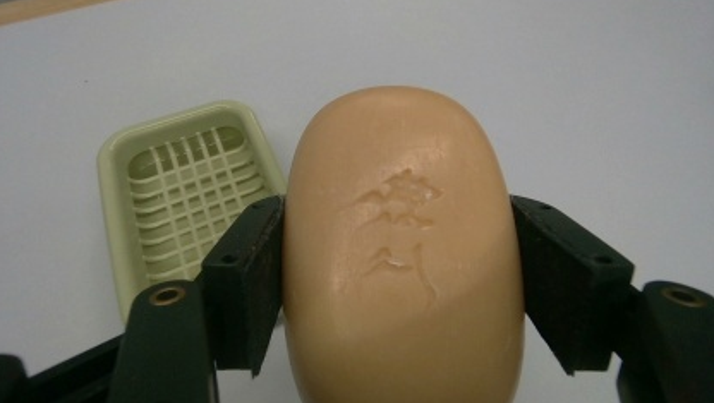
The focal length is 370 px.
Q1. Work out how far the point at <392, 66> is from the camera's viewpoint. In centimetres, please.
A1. Around 27.8 cm

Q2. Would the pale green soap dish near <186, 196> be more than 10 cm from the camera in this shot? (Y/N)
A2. Y

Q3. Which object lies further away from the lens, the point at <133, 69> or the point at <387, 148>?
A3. The point at <133, 69>

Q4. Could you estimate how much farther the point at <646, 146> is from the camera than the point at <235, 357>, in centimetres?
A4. Around 17.8 cm

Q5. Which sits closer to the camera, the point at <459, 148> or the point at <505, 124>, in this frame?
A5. The point at <459, 148>

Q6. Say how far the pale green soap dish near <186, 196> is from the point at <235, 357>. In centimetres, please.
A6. Around 15.1 cm

